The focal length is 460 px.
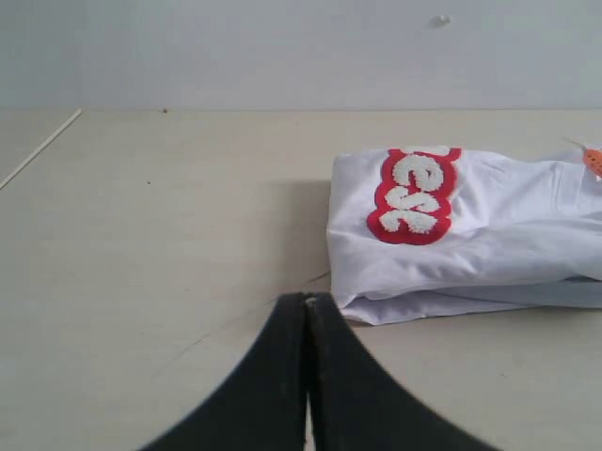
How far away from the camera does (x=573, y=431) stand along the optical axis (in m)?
0.278

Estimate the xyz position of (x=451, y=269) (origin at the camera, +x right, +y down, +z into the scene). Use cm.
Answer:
(11.1, 4.7, 33.9)

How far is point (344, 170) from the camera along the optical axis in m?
0.458

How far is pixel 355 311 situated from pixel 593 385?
0.524ft

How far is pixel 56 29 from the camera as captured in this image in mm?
626

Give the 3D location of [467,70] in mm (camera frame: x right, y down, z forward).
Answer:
(234, -186, 647)

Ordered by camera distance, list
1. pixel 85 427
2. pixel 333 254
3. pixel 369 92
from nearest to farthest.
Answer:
pixel 85 427, pixel 333 254, pixel 369 92

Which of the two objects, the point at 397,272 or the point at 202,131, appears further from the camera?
the point at 202,131

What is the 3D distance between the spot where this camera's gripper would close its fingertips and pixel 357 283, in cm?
23.1

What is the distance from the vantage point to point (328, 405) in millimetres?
70

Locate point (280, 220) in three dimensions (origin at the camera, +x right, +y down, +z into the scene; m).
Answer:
(-0.018, 0.016, 0.459)

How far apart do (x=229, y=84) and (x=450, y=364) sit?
1.611 feet

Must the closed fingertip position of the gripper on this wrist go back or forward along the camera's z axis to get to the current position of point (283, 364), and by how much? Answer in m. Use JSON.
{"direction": "back", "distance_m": 0.037}

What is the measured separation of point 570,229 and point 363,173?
177mm

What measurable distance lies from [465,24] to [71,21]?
51.9 centimetres

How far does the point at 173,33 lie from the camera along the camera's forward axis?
24.61 inches

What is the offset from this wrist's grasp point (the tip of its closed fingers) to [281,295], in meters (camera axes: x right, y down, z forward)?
(-0.016, 0.041, 0.252)

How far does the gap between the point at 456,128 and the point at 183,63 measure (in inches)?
15.21

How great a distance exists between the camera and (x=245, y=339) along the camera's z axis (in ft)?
1.109

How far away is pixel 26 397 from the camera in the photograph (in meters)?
0.303

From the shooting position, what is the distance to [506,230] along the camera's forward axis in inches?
14.80

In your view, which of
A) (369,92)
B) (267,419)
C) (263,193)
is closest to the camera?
(267,419)

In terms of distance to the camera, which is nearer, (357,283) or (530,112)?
(357,283)

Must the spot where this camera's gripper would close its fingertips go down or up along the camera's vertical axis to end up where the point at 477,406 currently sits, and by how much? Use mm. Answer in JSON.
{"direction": "down", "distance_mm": 94}

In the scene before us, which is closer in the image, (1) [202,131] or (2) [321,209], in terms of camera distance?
(2) [321,209]

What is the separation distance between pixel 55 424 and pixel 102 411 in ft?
0.089

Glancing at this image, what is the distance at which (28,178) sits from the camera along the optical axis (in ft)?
1.752
